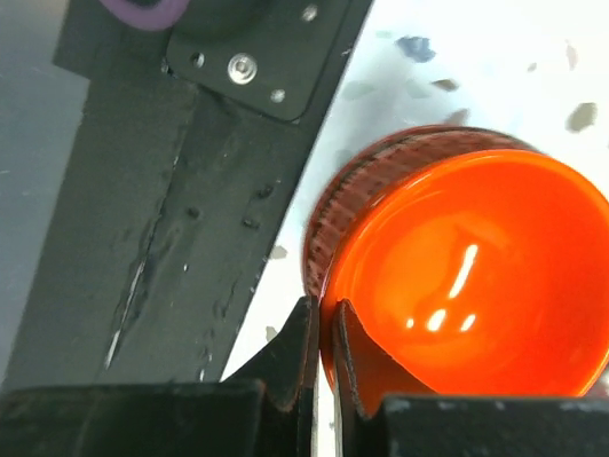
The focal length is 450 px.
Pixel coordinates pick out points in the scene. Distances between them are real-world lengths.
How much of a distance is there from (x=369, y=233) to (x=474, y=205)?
6.2cm

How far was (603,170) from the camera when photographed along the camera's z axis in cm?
24.7

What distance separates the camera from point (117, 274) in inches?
9.57

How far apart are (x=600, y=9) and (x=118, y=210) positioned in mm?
270

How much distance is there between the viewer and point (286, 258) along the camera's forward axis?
0.250 meters

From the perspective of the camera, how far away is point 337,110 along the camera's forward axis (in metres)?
0.234

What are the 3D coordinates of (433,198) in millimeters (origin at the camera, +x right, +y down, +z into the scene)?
(48, -11, 167)

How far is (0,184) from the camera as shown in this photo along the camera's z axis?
230mm

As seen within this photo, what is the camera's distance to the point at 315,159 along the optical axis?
239 mm

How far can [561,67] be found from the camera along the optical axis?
0.768ft

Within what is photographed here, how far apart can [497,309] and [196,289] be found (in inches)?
6.11

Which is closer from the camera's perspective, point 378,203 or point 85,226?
point 378,203

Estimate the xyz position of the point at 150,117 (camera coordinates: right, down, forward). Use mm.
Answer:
(-75, -54, 228)

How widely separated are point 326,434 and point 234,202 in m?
0.156

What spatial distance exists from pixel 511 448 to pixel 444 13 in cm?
23.9

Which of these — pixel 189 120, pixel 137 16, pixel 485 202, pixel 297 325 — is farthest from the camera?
pixel 189 120

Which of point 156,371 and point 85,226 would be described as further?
point 156,371

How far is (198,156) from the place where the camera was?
234 millimetres

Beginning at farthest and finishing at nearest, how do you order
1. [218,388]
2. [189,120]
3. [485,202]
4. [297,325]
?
[189,120]
[485,202]
[297,325]
[218,388]

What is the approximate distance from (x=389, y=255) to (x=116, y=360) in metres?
0.171

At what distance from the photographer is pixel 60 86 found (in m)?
0.222

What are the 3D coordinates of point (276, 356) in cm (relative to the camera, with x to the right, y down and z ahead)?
(-0.6, 2.6, 9.1)

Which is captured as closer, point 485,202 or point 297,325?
point 297,325
